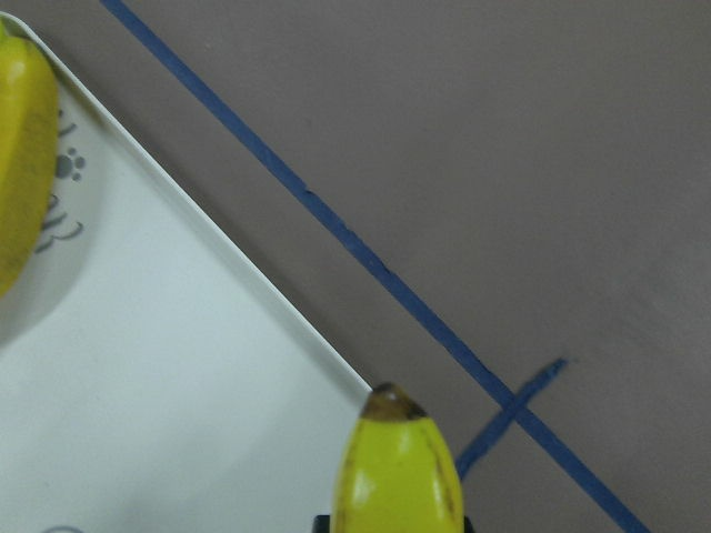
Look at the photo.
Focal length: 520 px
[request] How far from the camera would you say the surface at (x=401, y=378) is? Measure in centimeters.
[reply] roughly 28.3 cm
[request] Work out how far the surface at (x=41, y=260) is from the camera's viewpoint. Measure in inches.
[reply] roughly 11.5 in
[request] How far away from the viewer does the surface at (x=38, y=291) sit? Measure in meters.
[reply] roughly 0.288 m
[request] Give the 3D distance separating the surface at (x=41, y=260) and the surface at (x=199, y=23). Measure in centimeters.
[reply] roughly 17.6 cm
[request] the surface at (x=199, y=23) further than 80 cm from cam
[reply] no
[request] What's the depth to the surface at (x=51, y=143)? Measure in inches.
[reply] roughly 11.1 in
